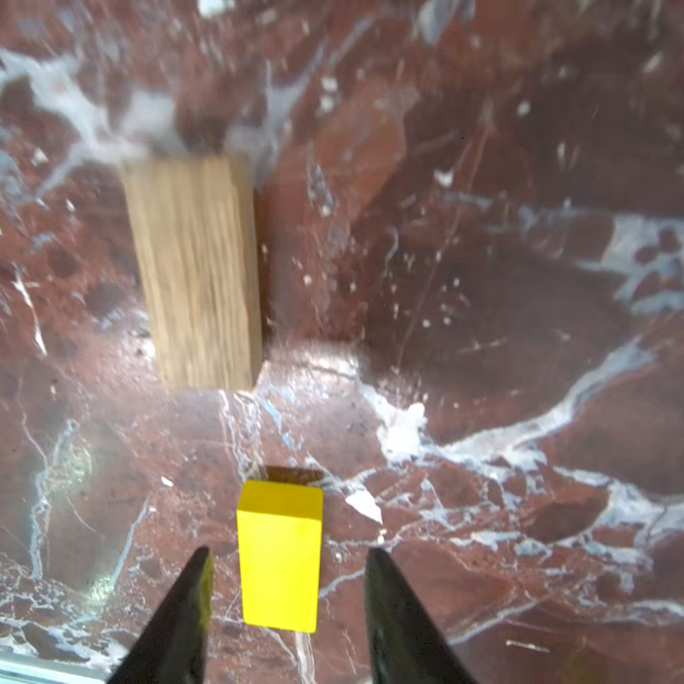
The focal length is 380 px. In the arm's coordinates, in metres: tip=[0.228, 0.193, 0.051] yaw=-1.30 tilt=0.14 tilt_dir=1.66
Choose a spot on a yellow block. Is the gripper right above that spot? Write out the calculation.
Yellow block: pixel (279, 509)
Spot straight below the gripper: (308, 438)
Error right in the picture ≈ -0.009 m
Error up in the picture ≈ -0.020 m
Picture right, in the arm's axes = (cos(yaw), sin(yaw)) = (cos(-1.30), sin(-1.30)) = (0.267, -0.964)
Picture up, in the arm's axes = (-sin(yaw), cos(yaw)) = (0.964, 0.267)
Move = error right × picture right + error up × picture up = -0.009 × (0.267, -0.964) + (-0.020) × (0.964, 0.267) = (-0.022, 0.003) m
Target = tip + move = (0.228, 0.193) + (-0.022, 0.003) = (0.206, 0.196) m
Distance to move = √((-0.022)² + 0.003²) = 0.022 m
Lined up (within 0.02 m)? 0.022 ≥ 0.02, so no
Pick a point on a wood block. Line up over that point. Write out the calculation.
Wood block: pixel (191, 198)
Spot straight below the gripper: (308, 438)
Error right in the picture ≈ -0.029 m
Error up in the picture ≈ 0.076 m
Picture right, in the arm's axes = (cos(yaw), sin(yaw)) = (cos(-1.30), sin(-1.30)) = (0.267, -0.964)
Picture up, in the arm's axes = (-sin(yaw), cos(yaw)) = (0.964, 0.267)
Move = error right × picture right + error up × picture up = -0.029 × (0.267, -0.964) + 0.076 × (0.964, 0.267) = (0.066, 0.048) m
Target = tip + move = (0.228, 0.193) + (0.066, 0.048) = (0.294, 0.241) m
Distance to move = √(0.066² + 0.048²) = 0.082 m
Lined up before the move (within 0.02 m)? 0.082 ≥ 0.02, so no
